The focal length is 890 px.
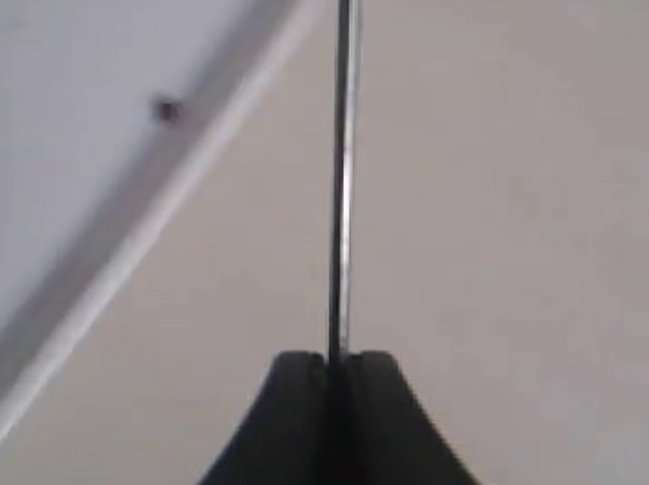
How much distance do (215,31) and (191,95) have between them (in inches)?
0.85

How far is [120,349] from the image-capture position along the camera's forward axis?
259 mm

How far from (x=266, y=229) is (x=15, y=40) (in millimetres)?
94

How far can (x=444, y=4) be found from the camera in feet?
0.924

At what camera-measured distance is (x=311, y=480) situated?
88mm

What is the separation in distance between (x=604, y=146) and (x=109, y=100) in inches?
5.99

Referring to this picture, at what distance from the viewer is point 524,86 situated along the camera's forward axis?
27.9 cm

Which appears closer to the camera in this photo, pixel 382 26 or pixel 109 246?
pixel 109 246

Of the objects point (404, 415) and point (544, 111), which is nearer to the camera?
point (404, 415)

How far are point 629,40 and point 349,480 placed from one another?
0.225m

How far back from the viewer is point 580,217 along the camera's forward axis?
0.274m

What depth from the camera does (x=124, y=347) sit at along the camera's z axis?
0.259 metres

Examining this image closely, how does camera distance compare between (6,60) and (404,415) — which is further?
(6,60)

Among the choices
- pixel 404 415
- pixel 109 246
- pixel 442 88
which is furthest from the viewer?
pixel 442 88

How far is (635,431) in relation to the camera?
0.868 ft

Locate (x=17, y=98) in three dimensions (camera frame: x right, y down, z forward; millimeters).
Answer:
(-90, -42, 263)

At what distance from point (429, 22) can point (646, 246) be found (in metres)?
0.096

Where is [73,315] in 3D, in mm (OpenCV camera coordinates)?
(-69, 20, 251)

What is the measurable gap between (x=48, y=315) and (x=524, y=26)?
0.170 meters

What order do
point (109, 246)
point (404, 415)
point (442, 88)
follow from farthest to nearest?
point (442, 88), point (109, 246), point (404, 415)

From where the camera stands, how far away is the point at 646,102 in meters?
0.281

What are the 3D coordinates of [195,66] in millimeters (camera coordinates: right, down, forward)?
(-39, -53, 268)

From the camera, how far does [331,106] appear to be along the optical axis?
0.272 meters
